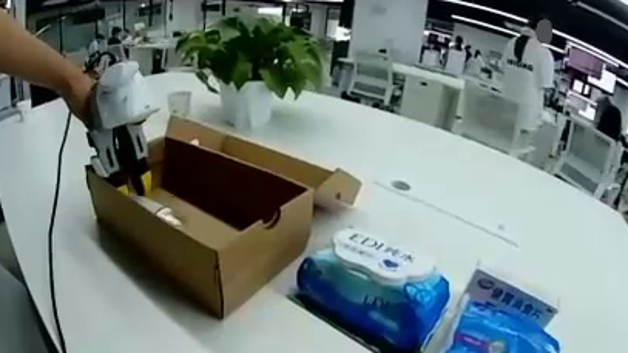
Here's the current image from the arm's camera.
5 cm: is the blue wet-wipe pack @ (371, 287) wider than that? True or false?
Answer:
True
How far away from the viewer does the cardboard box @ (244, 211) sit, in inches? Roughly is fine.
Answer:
About 18 in.
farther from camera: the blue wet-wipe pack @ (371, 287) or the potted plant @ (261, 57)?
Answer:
The potted plant is more distant.
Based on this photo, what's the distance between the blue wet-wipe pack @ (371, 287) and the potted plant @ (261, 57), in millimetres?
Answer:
About 627 mm, straight-line.
